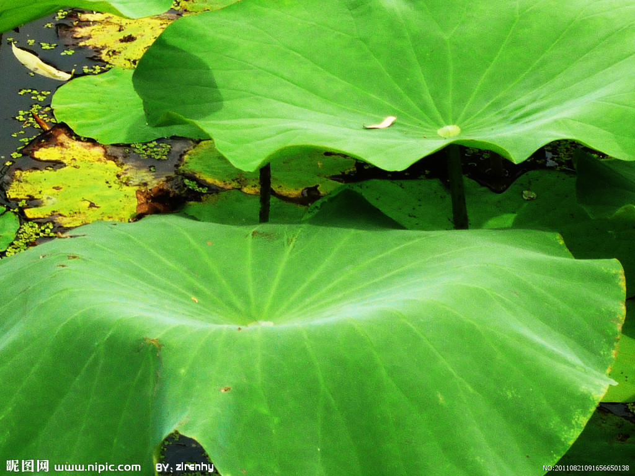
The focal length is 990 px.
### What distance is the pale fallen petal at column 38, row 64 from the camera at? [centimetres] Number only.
110.9

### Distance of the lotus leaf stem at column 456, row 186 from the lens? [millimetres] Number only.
872

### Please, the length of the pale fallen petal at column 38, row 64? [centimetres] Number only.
7.4

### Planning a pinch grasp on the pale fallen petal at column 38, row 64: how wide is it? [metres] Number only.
0.015

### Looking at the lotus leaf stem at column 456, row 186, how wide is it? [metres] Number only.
0.012

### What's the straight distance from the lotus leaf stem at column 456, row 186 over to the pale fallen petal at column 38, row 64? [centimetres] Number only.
51.6

